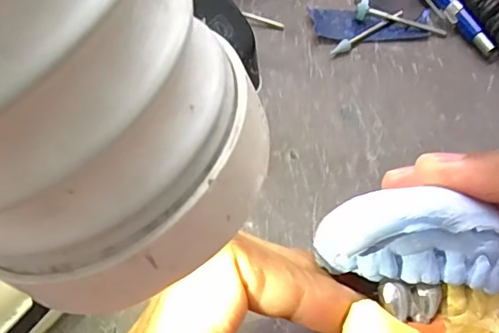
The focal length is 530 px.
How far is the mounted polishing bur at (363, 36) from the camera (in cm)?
26.3
